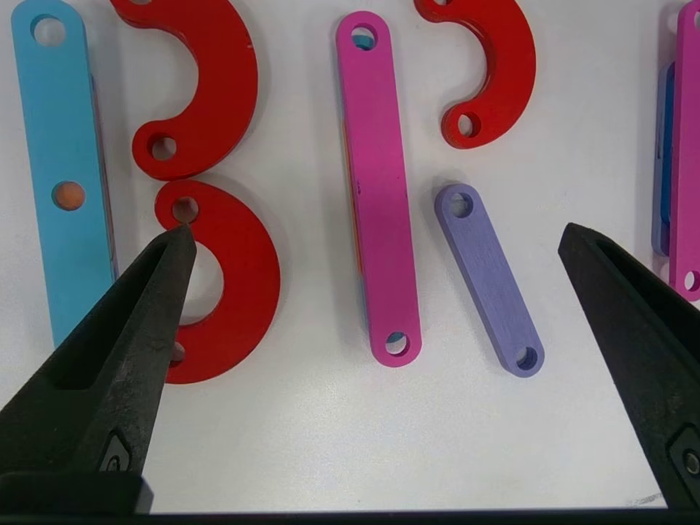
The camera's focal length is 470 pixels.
[request] A horizontal scan of the image sees the pink strip at column 379, row 182 before the short purple strip at column 487, row 277. At which edge, left or right, does the scan finish?
[reply] right
[request] If a tool sweeps the pink strip at column 379, row 182 leftward in the camera image, does the pink strip at column 379, row 182 get closer to the blue strip at column 60, row 182?
[reply] yes
[request] Would you be wrong to say the red curve is in neither the centre nor the left of the picture?
[reply] no
[request] With a horizontal ruler's zero at the left edge of the photo, which has the larger reading, the blue strip at column 60, row 182 or the red curve?
[reply] the red curve
[request] Taking the top-left corner as the origin, which would have the maximum y pixel coordinate, the short purple strip at column 487, row 277 or the red curve?
[reply] the short purple strip
[request] Suppose the planner flips the frame vertically. Which side, left or right, holds the short purple strip at column 487, row 277?
[reply] right
